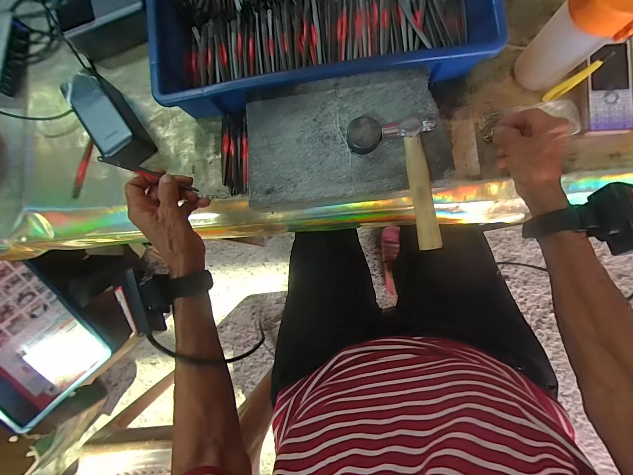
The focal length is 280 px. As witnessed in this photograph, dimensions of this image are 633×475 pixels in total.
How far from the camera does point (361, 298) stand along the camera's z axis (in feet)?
1.47

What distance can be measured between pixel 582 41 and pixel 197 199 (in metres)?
0.47

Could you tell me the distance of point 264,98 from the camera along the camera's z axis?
350 mm

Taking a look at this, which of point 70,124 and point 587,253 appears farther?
point 70,124

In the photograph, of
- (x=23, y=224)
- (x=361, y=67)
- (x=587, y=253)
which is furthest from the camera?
(x=23, y=224)

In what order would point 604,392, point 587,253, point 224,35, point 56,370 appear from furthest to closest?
point 56,370
point 224,35
point 587,253
point 604,392

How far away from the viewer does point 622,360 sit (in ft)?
0.78

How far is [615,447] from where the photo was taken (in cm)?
21.7

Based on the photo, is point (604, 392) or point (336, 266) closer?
point (604, 392)

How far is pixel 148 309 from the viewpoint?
0.907 feet

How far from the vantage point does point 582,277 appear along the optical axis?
0.27 meters

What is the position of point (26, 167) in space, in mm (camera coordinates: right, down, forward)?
(-446, -108, 427)

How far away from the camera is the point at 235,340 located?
3.032 feet

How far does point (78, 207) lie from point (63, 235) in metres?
0.05

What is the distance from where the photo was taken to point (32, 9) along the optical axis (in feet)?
1.43

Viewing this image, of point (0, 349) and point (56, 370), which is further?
point (56, 370)

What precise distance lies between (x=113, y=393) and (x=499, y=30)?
1280mm

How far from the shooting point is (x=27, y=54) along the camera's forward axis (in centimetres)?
43.5

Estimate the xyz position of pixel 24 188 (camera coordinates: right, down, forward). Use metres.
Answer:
(-0.447, -0.075, 0.424)

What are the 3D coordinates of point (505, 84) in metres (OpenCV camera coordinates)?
(0.259, -0.209, 0.380)

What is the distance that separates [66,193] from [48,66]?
0.675ft

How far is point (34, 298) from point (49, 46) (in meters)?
0.67

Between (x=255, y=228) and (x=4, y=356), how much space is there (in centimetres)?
83.7
